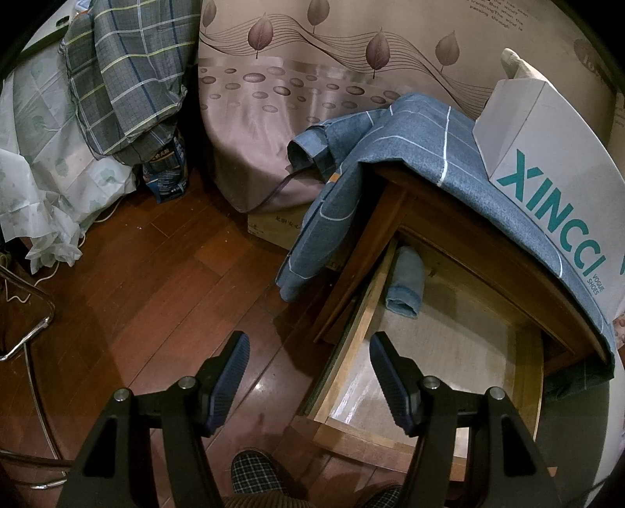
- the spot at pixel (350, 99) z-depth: 16.7 in
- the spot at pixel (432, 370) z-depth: 11.4 in
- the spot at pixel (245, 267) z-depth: 25.1 in
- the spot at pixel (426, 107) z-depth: 10.1 in
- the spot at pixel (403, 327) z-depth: 12.6 in
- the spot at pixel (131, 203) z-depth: 27.0 in
